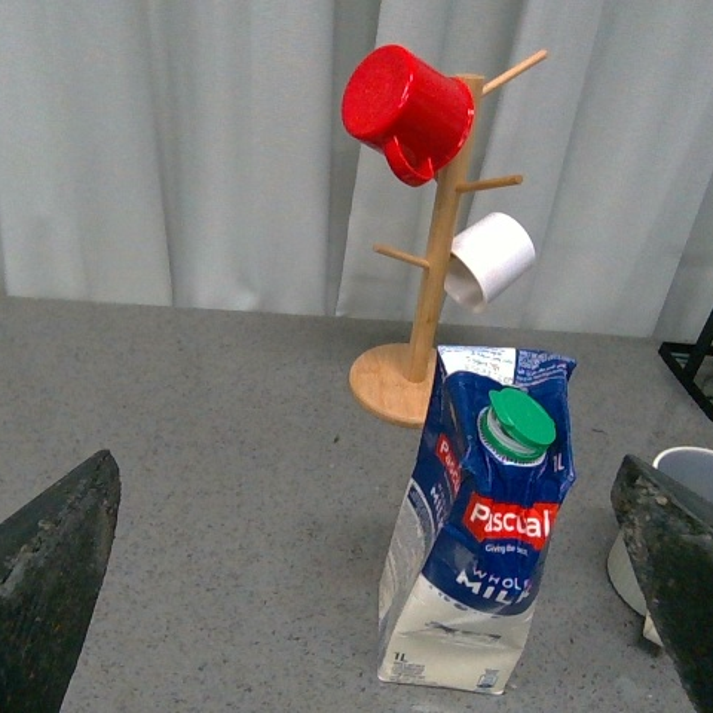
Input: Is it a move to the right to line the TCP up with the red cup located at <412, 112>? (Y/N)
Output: Y
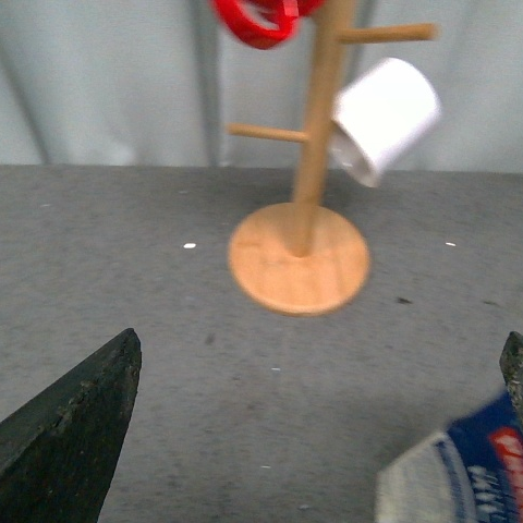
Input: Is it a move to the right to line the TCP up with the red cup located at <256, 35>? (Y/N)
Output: N
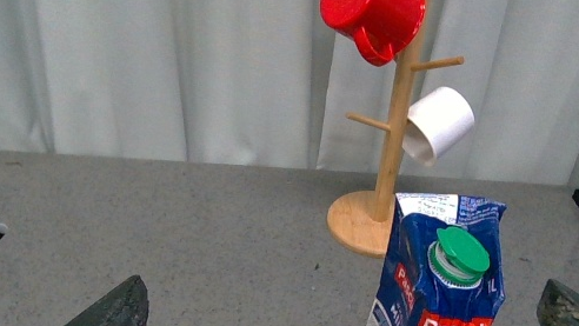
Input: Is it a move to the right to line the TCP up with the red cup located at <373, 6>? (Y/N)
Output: Y
